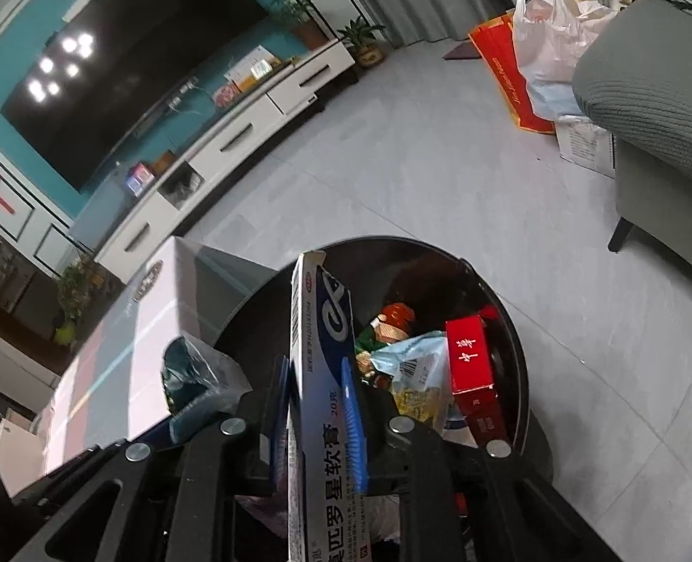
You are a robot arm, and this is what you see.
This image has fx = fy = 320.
Which one is closer to the lens, the spot at pixel x=204, y=444 or the spot at pixel x=92, y=198, in this image?
[A] the spot at pixel x=204, y=444
[B] the spot at pixel x=92, y=198

[A]

what depth is the spot at pixel x=276, y=448 at
[A] 7.2 centimeters
[B] 4.2 centimeters

[A]

What's the distance from my viewpoint to the spot at pixel x=420, y=326?
[A] 11.8 centimeters
[B] 25.1 centimeters

[B]

Let me check the distance from the spot at pixel x=428, y=214 to the spot at pixel x=276, y=448.
[A] 132.5 centimeters
[B] 89.6 centimeters
[C] 60.6 centimeters
[D] 195.9 centimeters

[B]

Which one is farther, camera-wise: the spot at pixel x=428, y=214 or the spot at pixel x=347, y=490?
[A] the spot at pixel x=428, y=214
[B] the spot at pixel x=347, y=490

[A]

